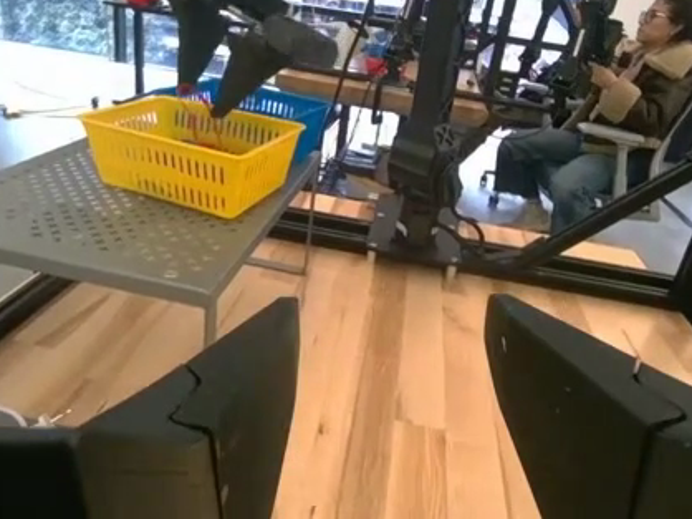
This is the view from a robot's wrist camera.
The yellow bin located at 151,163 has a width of 16.1 cm.
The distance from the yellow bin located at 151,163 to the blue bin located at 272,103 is 17.6 cm.
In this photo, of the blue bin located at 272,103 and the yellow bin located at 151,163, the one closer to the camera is the yellow bin.
